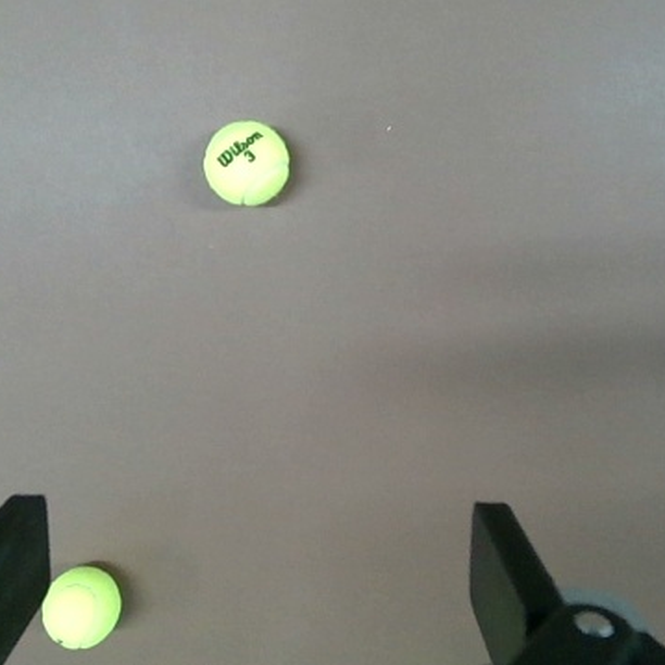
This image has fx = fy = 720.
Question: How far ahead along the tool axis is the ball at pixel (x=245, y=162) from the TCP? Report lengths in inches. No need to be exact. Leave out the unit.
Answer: 16

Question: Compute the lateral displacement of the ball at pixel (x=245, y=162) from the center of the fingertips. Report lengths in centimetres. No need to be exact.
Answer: left by 4

